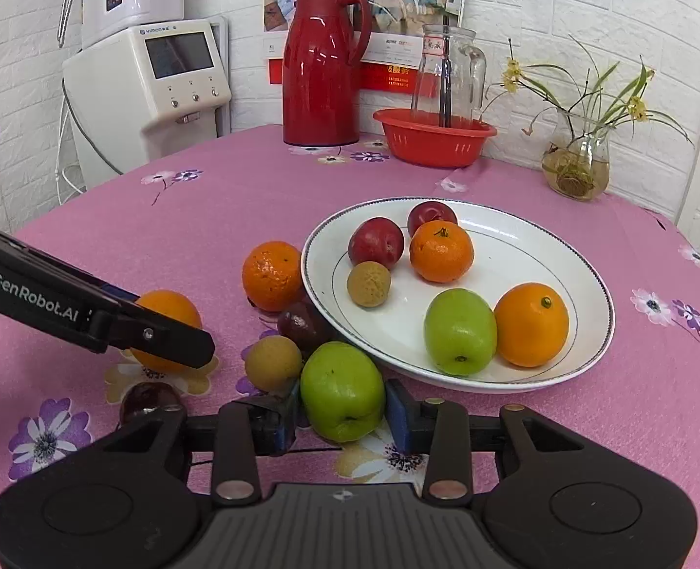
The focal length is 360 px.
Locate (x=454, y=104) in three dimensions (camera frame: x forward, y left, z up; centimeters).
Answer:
(45.9, -15.0, 25.8)

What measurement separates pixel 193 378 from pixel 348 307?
9.7 cm

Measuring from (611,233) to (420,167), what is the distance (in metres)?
0.271

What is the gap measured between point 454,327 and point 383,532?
12.5 centimetres

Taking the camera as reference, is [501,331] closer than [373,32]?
Yes

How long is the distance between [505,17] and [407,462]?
61.9 centimetres

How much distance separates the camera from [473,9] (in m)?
0.439

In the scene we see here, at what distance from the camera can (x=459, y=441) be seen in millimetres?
74

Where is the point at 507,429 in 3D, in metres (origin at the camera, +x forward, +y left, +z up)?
(0.077, -0.038, -0.035)

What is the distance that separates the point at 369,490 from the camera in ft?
0.177

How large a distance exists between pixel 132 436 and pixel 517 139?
0.632 meters

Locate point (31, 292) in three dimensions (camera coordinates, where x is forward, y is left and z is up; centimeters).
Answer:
(7.8, 9.6, -0.1)

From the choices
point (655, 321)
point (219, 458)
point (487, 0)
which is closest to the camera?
point (219, 458)

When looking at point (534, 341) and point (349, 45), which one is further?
point (349, 45)

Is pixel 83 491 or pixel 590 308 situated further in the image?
pixel 590 308

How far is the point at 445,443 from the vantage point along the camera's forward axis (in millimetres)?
73

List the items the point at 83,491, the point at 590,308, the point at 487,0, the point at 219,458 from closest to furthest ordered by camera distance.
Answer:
the point at 83,491, the point at 219,458, the point at 590,308, the point at 487,0

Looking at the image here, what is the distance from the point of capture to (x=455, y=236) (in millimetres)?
221

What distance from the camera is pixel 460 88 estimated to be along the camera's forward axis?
43.6cm

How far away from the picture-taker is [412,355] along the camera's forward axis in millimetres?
185

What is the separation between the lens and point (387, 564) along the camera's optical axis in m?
0.038

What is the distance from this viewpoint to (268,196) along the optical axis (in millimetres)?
378

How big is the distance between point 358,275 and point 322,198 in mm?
187
